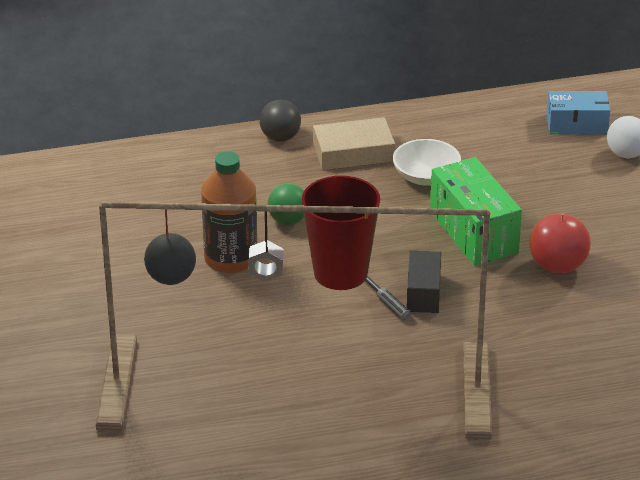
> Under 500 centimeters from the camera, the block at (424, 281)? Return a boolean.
true
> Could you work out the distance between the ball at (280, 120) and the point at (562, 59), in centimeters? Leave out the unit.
196
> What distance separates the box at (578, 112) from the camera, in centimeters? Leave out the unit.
287
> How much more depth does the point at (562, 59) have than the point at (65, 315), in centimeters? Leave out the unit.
210
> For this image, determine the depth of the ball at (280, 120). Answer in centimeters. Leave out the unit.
284
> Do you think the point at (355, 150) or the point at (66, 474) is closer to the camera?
point at (66, 474)
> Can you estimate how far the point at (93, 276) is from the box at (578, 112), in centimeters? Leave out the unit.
71
